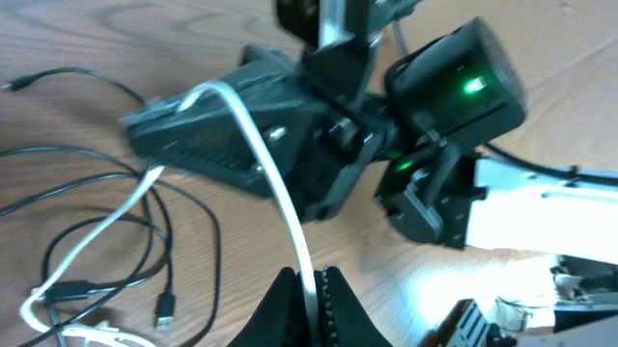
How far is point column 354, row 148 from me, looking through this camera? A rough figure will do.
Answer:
16 centimeters
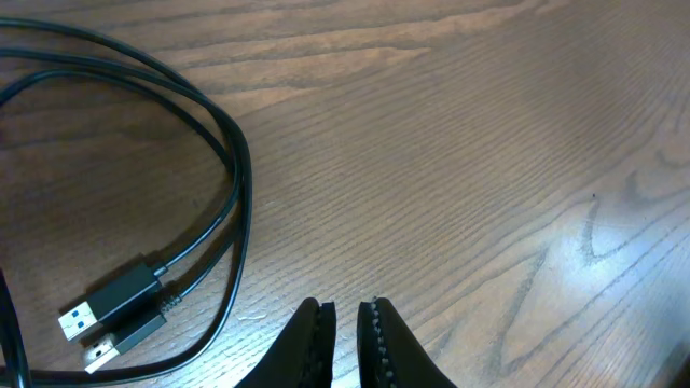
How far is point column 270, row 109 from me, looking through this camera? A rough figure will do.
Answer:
20 centimeters
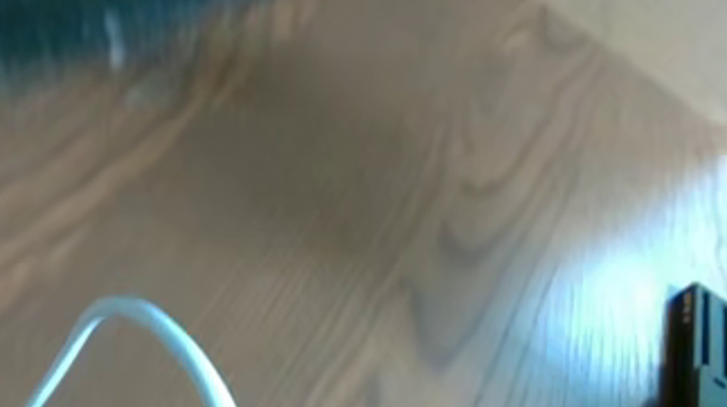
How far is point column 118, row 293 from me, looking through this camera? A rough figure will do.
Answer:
38 centimeters
